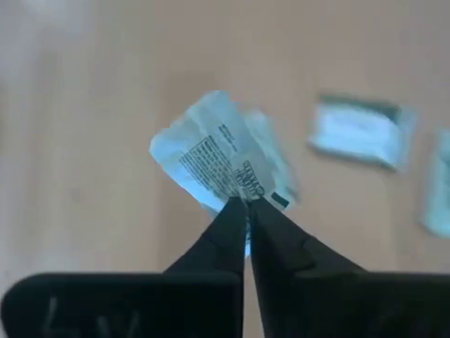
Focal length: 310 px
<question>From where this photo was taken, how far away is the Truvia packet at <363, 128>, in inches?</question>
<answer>Approximately 7.2 inches.</answer>
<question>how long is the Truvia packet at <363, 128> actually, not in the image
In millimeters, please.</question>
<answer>Approximately 56 millimeters.</answer>
